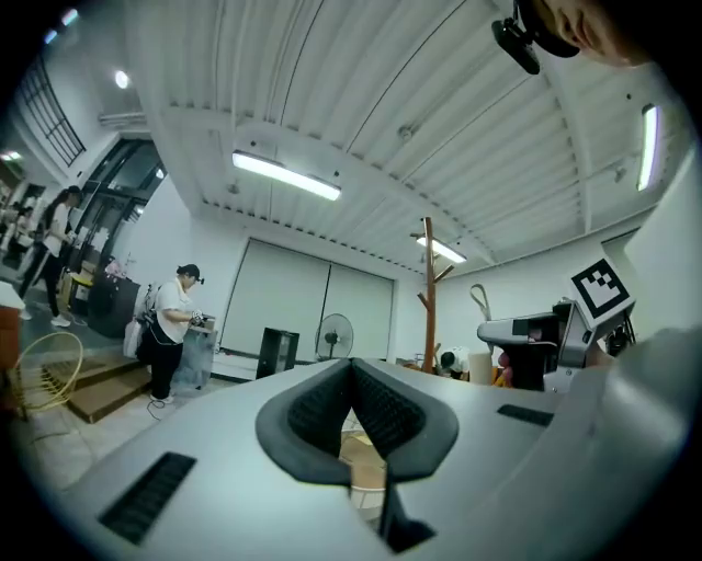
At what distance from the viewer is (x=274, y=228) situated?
3657 millimetres

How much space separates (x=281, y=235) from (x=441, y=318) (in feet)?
16.405

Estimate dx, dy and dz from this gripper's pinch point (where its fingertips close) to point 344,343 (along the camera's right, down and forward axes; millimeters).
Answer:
(-121, 1200, 3060)

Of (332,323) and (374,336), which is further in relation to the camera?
(374,336)

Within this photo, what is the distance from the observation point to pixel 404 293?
5.026 m

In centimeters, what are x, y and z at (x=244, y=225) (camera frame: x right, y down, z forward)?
(-245.6, -128.2, 334.2)

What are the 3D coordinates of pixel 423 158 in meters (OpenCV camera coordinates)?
(0.943, -1.581, 1.752)

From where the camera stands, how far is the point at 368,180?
2086 mm

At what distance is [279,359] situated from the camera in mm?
2331

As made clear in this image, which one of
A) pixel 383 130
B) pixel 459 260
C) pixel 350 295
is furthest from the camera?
pixel 350 295

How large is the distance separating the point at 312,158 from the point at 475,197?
2.529 m

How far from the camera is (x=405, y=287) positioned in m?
5.079

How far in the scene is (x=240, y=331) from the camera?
3099 mm

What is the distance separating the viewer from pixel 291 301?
3.720 m

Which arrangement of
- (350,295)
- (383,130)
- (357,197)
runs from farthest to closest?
(350,295)
(357,197)
(383,130)

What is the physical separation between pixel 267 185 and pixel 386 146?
2081 mm

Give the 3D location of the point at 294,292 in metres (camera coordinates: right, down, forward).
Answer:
(-1.326, 0.271, 3.798)

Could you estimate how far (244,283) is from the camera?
130.59 inches

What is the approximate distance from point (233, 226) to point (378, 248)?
140.58 inches

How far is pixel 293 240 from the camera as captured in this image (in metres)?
3.821

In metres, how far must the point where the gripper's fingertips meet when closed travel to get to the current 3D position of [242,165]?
2.531

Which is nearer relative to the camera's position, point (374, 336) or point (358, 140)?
point (358, 140)

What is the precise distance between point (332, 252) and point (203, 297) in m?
3.142

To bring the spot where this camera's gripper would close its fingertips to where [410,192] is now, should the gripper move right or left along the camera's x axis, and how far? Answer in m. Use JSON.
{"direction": "right", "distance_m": 0.914}

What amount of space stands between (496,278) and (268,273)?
554.2cm

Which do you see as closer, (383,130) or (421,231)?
(383,130)

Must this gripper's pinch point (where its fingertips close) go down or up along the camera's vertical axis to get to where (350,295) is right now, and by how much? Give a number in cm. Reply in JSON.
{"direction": "down", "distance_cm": 34.8}
